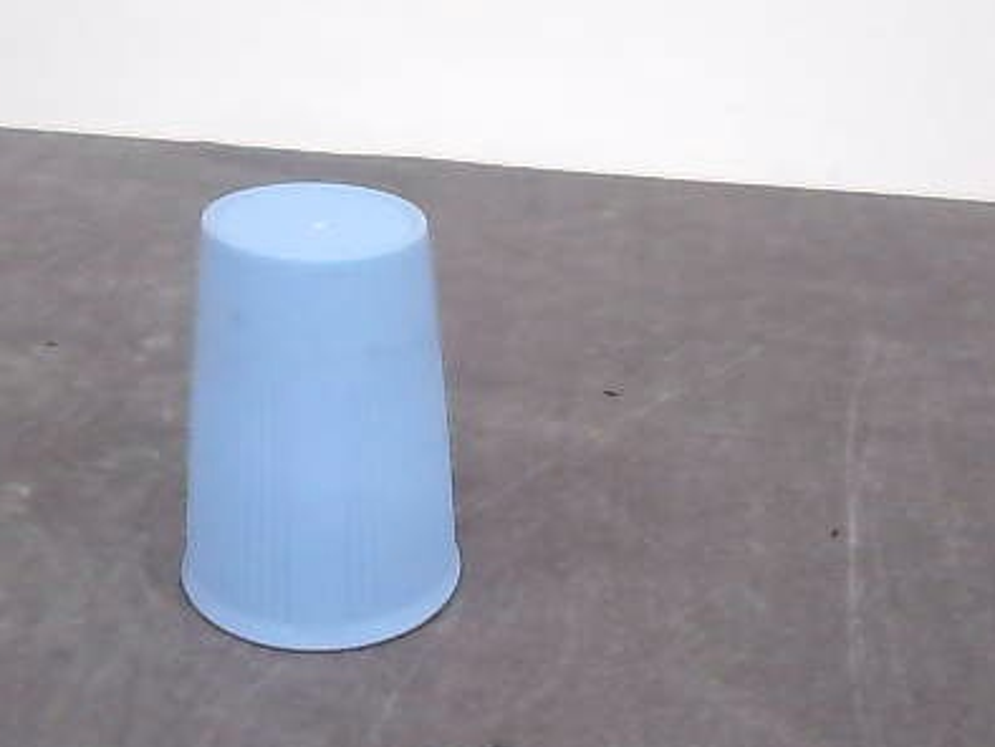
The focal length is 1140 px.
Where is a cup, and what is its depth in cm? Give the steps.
Location: (321, 546)
Opposite edges: (320, 182), (320, 649)
Span in pixels = 649 − 182 = 467 px
True span ≈ 12.5 cm
Depth = focal length × true span ÷ span in pixels = 1140 × 12.5 ÷ 467 = 30.5 cm
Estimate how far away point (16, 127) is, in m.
0.71
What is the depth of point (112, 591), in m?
0.33
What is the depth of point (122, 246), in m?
0.56
